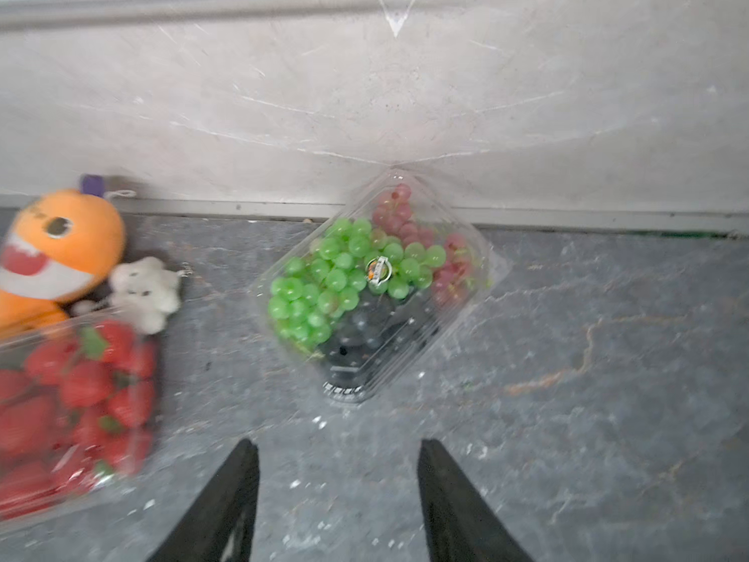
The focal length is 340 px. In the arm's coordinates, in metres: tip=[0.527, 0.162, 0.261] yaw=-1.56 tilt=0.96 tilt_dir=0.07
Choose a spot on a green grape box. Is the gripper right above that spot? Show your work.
Green grape box: pixel (375, 283)
Spot straight below the gripper: (368, 457)
Offset right in the picture: about 0.010 m
Offset up in the picture: about 0.123 m
Picture right, in the arm's axes = (cos(yaw), sin(yaw)) = (cos(-1.56), sin(-1.56)) = (0.011, -1.000)
Picture up, in the arm's axes = (-sin(yaw), cos(yaw)) = (1.000, 0.011)
Move = offset right * picture right + offset up * picture up = 0.010 * (0.011, -1.000) + 0.123 * (1.000, 0.011) = (0.123, -0.009) m
Goal = tip + move = (0.527, 0.162) + (0.123, -0.009) = (0.650, 0.153) m
Length of the move = sqrt(0.123^2 + (-0.009)^2) = 0.123 m
Lined up (within 0.02 m)? 0.123 >= 0.02, so no
